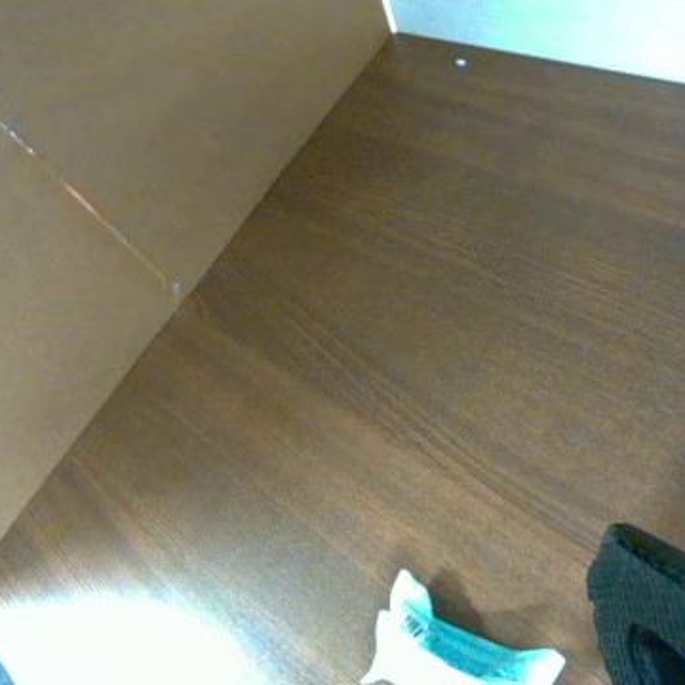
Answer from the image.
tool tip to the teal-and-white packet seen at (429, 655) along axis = 20.8 cm
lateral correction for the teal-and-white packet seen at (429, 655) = right
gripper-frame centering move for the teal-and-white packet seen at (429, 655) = right by 9.2 cm, down by 29.7 cm
